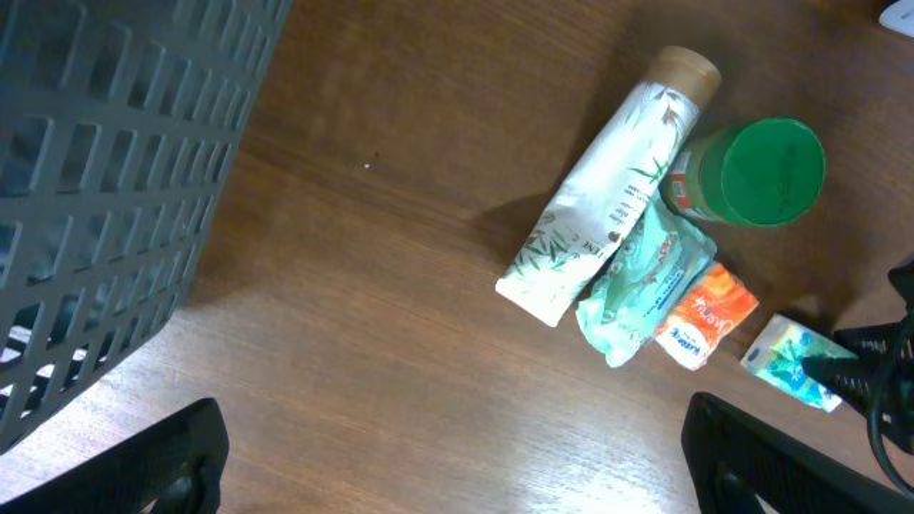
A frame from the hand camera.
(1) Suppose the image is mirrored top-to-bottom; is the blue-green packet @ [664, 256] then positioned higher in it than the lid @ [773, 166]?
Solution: Yes
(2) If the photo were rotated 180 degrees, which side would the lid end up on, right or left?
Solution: Left
